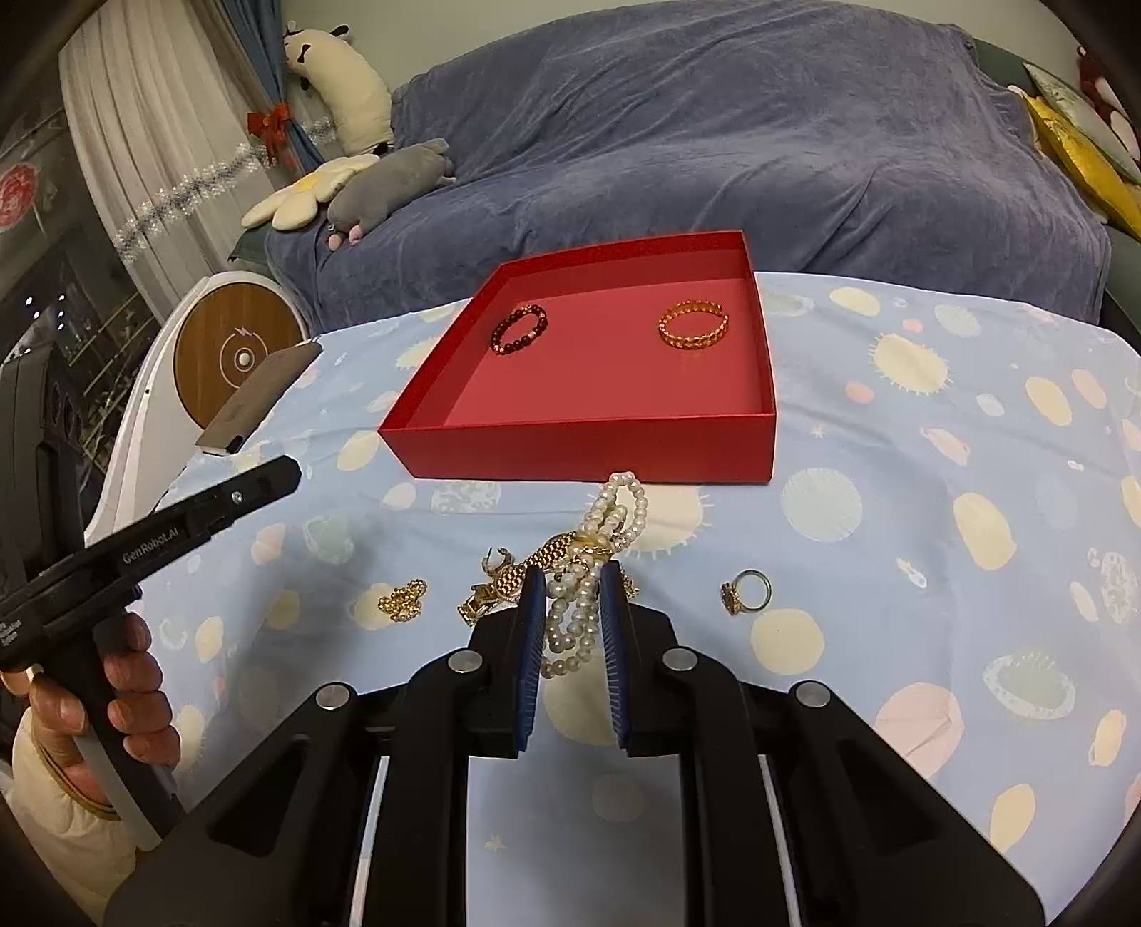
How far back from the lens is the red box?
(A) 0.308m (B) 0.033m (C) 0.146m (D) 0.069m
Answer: (A) 0.308m
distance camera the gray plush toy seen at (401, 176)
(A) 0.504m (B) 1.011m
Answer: (B) 1.011m
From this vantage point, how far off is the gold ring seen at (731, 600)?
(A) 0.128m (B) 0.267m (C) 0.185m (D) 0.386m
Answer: (C) 0.185m
